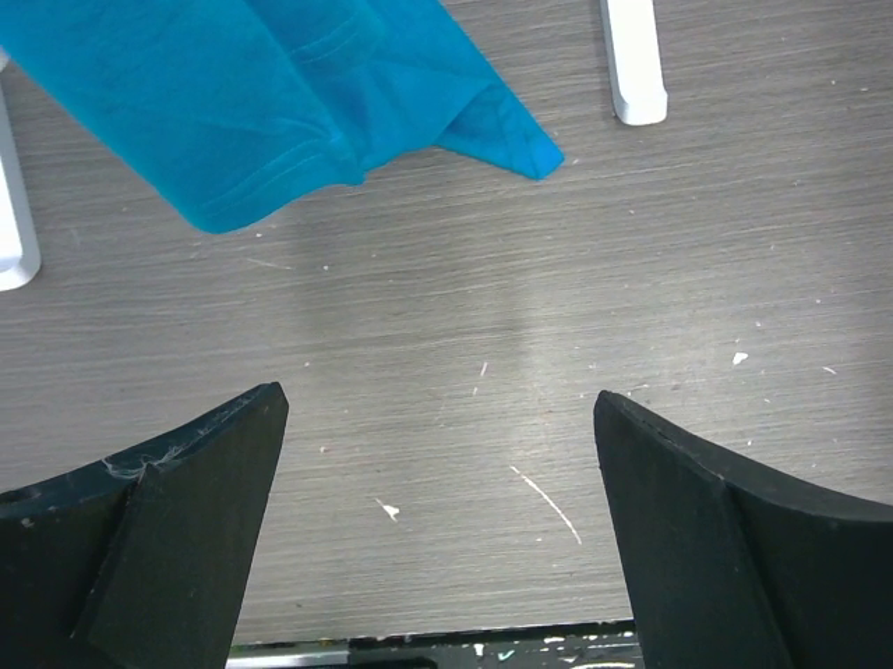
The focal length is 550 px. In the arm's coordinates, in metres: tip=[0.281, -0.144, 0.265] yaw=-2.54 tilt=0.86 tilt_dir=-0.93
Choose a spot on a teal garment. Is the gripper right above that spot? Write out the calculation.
Teal garment: pixel (281, 98)
Where the gripper would land: (459, 350)
Error right in the image ≈ -0.046 m
Error up in the image ≈ 0.084 m
Image right, in the arm's axes = (cos(yaw), sin(yaw)) = (cos(-2.54), sin(-2.54)) = (-0.824, -0.566)
Image up, in the arm's axes = (-sin(yaw), cos(yaw)) = (0.566, -0.824)
Move = error right * image right + error up * image up = -0.046 * (-0.824, -0.566) + 0.084 * (0.566, -0.824) = (0.085, -0.043) m
Goal = tip + move = (0.281, -0.144) + (0.085, -0.043) = (0.366, -0.187) m
Distance to move = sqrt(0.085^2 + (-0.043)^2) = 0.095 m
Lined up (within 0.02 m)? 0.095 >= 0.02, so no
